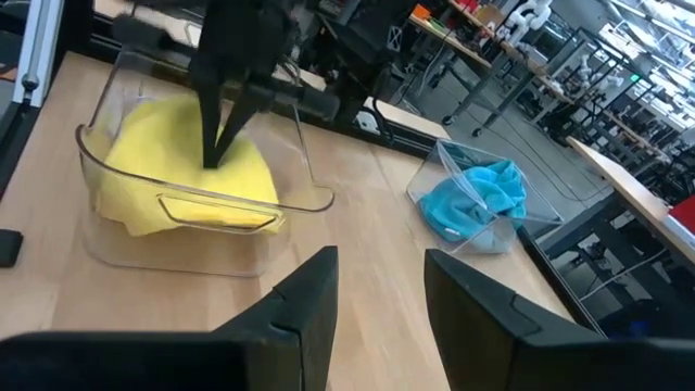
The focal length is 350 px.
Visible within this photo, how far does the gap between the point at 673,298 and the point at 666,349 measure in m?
2.697

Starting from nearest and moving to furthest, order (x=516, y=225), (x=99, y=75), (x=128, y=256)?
(x=128, y=256), (x=99, y=75), (x=516, y=225)

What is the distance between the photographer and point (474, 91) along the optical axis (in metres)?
3.589

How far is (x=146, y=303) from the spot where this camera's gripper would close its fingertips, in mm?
216

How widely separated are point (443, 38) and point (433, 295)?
338.4cm

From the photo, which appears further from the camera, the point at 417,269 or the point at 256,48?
the point at 417,269

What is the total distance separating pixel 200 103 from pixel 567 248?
2619 millimetres

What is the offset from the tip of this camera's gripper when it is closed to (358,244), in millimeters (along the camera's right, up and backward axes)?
(0, -39, -306)

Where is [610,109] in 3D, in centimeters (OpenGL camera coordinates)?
(319.5, 106.7, -427.2)

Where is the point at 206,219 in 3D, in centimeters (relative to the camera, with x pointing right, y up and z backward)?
(-10.5, -1.7, -25.9)

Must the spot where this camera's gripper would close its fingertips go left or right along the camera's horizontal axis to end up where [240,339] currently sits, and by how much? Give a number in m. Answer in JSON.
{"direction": "left", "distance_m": 0.022}

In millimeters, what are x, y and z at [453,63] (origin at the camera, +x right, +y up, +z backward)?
(1220, 1565, -4141)

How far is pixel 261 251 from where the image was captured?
13.13 inches

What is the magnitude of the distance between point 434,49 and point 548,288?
3499 mm

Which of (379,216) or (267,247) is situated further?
(379,216)

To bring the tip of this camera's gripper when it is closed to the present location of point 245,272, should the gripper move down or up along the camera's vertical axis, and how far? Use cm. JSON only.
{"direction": "down", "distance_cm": 4.8}

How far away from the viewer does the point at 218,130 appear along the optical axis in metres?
0.306

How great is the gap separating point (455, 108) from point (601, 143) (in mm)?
2009

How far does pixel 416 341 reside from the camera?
0.360m

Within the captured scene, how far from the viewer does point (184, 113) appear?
30.3cm

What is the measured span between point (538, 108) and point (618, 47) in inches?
41.71

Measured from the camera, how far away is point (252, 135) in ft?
1.475

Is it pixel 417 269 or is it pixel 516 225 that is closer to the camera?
pixel 417 269

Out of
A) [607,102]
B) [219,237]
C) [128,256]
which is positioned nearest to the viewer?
[128,256]

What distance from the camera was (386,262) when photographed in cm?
41.9

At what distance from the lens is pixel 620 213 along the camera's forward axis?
7.055 ft

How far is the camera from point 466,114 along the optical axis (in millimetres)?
4077
